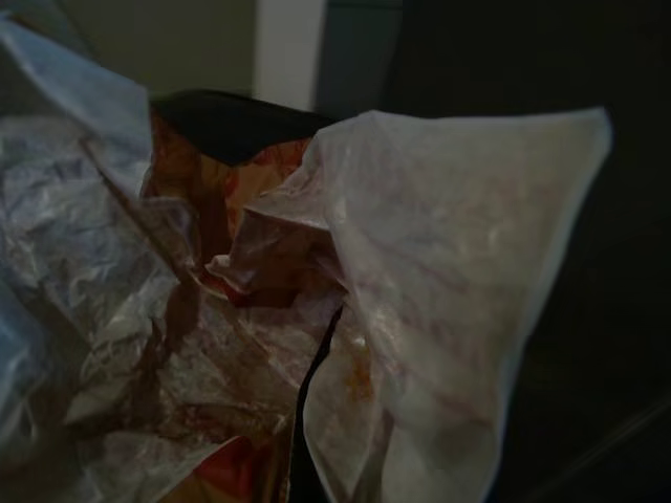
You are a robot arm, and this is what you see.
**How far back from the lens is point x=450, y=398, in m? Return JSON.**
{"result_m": 0.090}

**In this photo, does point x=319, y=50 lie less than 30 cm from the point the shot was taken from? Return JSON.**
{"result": false}

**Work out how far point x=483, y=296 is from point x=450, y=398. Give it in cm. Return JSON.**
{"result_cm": 2.3}

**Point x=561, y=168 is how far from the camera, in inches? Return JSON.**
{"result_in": 3.9}

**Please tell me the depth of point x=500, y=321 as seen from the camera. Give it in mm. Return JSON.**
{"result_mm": 92}

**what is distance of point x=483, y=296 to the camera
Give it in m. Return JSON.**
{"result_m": 0.093}

